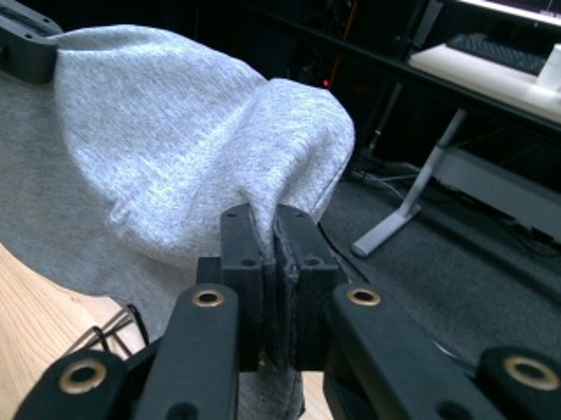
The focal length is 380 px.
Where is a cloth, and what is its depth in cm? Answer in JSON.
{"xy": [158, 139], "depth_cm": 17.6}
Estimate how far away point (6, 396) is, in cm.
34.1
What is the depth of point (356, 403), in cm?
6.6
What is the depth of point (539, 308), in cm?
141.5
